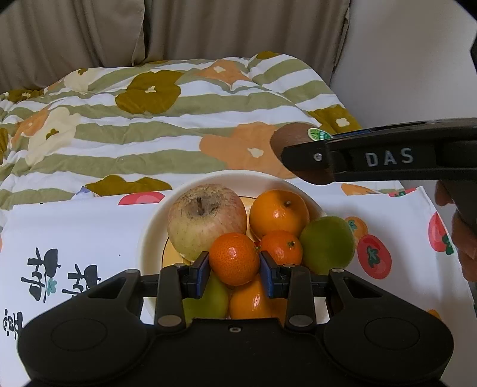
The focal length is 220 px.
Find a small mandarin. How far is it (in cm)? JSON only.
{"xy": [234, 257], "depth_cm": 13.6}
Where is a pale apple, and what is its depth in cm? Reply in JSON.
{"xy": [206, 220], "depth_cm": 17.6}
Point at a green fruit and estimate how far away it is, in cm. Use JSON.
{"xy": [328, 244], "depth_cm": 17.3}
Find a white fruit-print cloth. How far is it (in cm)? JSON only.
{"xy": [74, 238], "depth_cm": 21.7}
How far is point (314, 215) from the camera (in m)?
0.228
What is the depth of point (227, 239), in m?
0.144
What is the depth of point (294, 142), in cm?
15.4
